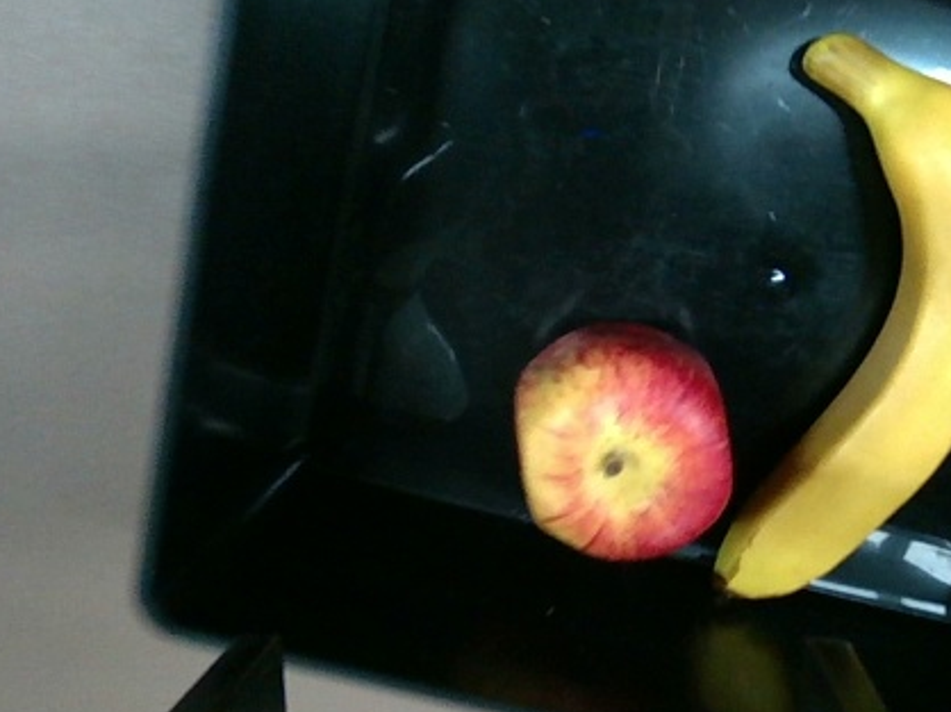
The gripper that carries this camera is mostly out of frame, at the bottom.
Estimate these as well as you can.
the banana left/right of gripper:
right
pre-approach fingertip alignment for the apple (cm; positive means right and up):
[1.6, 2.8]
the box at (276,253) lateral side relative to the gripper:
left
TCP to the banana along tool axis (cm):
12.0
required vertical end effector shift to the banana, wrist frame (cm; count up as positive):
5.8
tool tip to the apple along axis (cm):
9.4
